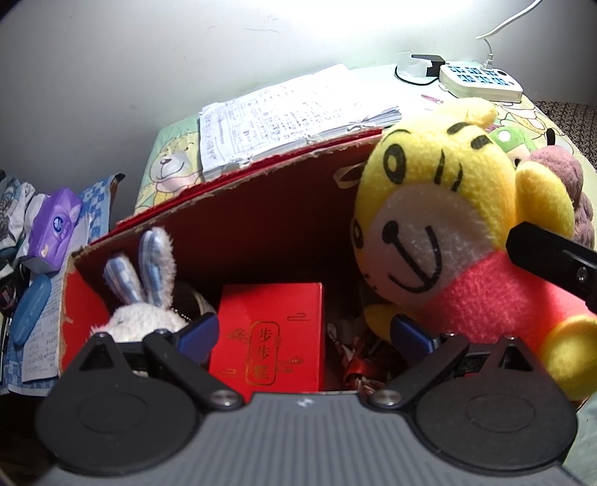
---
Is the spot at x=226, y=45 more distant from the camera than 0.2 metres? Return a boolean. true
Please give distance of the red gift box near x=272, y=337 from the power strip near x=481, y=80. about 0.54 metres
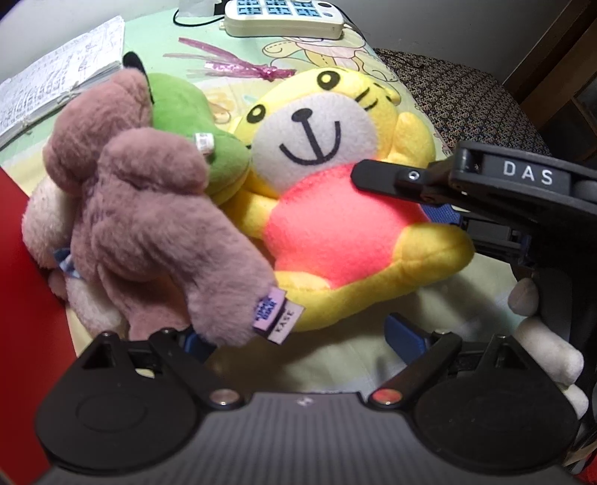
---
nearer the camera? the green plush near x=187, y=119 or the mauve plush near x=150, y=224 the mauve plush
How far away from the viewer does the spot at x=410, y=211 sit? about 0.14 metres
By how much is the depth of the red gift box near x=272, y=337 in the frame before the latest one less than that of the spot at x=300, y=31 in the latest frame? 0.11 metres
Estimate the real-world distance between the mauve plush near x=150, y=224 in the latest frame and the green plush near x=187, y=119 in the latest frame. about 0.08 metres
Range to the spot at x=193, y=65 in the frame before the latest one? about 0.40 metres
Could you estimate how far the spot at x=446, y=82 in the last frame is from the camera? about 0.58 metres
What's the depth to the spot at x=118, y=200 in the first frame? about 0.55 metres
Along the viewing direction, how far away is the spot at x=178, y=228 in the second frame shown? about 0.10 metres
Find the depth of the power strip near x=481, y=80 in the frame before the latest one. about 0.37 metres
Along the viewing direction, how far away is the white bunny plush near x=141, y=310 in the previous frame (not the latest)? about 0.13 metres
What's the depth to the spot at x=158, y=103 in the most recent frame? about 0.14 metres
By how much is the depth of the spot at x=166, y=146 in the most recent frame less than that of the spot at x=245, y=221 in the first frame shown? 0.09 metres
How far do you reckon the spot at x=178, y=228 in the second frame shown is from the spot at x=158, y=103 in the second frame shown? about 0.10 metres
